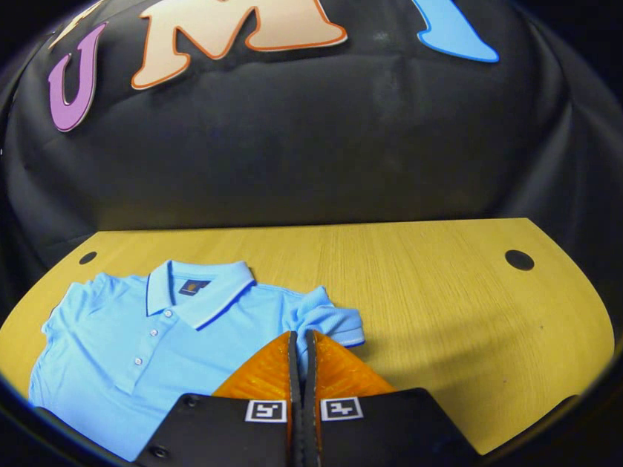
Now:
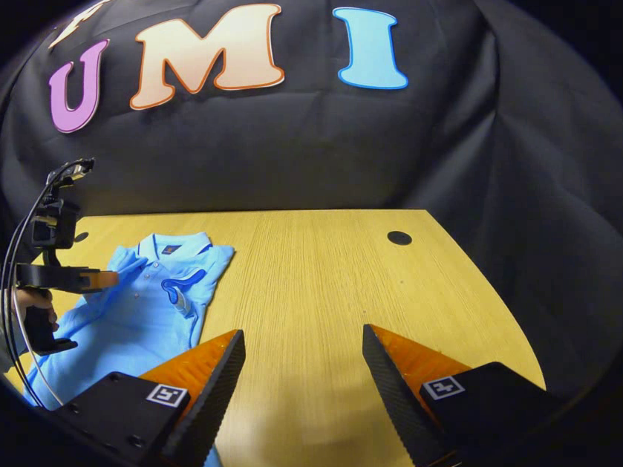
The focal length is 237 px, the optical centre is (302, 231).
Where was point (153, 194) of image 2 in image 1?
[172, 202]
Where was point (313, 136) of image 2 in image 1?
[399, 115]
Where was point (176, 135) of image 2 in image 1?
[196, 119]
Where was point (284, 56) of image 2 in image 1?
[338, 16]
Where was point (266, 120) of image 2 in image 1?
[330, 91]
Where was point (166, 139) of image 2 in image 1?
[183, 126]
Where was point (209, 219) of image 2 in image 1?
[249, 236]
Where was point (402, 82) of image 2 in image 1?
[493, 55]
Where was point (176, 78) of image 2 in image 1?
[191, 44]
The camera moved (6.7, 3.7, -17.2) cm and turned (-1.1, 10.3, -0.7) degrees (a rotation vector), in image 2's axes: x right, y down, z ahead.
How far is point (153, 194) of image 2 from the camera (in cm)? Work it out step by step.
Same point in image 1: (172, 202)
Lens distortion: too large to triangulate
Depth by eye ≈ 54.4 cm
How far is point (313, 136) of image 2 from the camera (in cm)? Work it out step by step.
Same point in image 1: (399, 115)
Lens distortion: too large to triangulate
Depth by eye ≈ 48.0 cm
